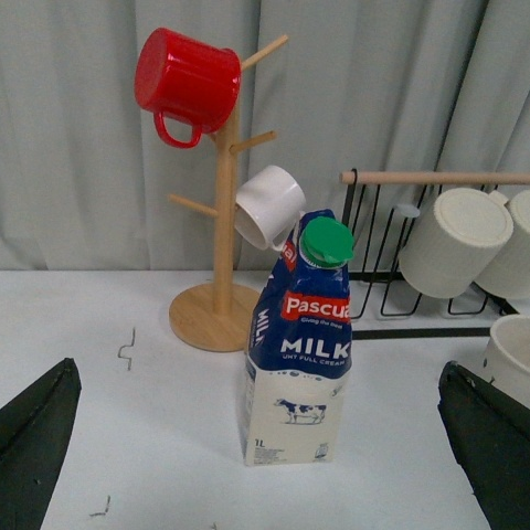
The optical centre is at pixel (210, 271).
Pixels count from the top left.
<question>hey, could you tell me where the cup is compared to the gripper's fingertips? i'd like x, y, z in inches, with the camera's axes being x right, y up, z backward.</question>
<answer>[11.5, -2.2, -12.4]</answer>
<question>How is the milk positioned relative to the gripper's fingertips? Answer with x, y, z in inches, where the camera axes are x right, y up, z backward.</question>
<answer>[2.0, -1.3, -7.6]</answer>
